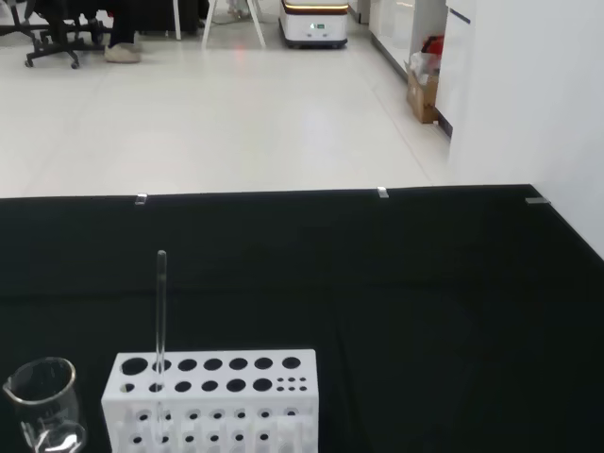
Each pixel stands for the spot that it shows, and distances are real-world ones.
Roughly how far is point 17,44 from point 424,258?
5.046m

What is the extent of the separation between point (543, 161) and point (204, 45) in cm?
439.2

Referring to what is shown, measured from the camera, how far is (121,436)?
2.115 ft

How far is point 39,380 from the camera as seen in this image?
0.646m

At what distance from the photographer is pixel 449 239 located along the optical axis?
1065mm

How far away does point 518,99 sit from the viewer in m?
1.339

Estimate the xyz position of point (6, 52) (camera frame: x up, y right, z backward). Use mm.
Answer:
(1441, -2451, -4786)

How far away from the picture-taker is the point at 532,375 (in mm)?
773

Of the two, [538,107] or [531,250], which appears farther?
[538,107]

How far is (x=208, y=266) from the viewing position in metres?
0.973

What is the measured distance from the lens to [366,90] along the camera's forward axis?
4.263m

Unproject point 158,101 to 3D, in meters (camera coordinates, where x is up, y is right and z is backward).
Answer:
(0.848, -0.983, -3.903)

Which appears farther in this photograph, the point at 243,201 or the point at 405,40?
the point at 405,40

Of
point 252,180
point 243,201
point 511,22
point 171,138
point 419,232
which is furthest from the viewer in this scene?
point 171,138

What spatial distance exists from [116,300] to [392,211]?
55.1 cm

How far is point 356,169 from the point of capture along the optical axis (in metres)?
3.092

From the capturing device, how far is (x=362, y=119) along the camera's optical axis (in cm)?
374.6

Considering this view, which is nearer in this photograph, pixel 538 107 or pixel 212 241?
pixel 212 241

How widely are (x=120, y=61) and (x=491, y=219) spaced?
4.070m

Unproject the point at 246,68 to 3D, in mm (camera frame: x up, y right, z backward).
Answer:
(1278, -460, -4648)

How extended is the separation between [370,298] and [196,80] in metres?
3.727

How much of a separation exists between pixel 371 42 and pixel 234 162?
2910 mm

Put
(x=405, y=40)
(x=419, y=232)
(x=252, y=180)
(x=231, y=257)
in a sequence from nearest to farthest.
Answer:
(x=231, y=257) < (x=419, y=232) < (x=252, y=180) < (x=405, y=40)
